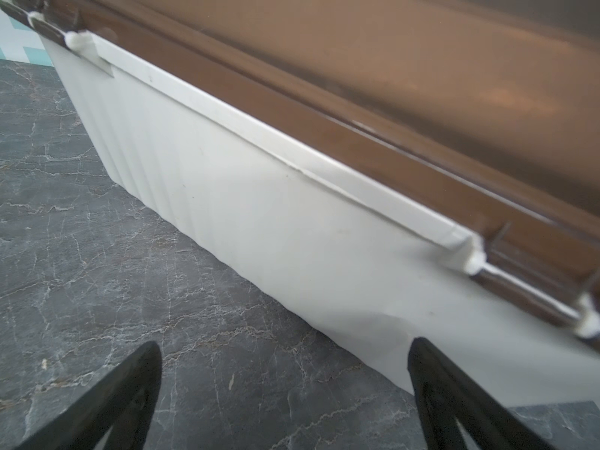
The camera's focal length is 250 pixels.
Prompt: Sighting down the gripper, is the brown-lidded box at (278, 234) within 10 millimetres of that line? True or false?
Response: false

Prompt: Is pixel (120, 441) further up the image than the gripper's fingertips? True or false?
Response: false

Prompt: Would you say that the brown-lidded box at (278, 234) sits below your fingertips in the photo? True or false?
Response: false

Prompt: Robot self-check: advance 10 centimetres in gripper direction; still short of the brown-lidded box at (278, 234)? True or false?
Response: false

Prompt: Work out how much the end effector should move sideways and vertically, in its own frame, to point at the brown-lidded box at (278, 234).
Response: left 3 millimetres, then up 26 millimetres

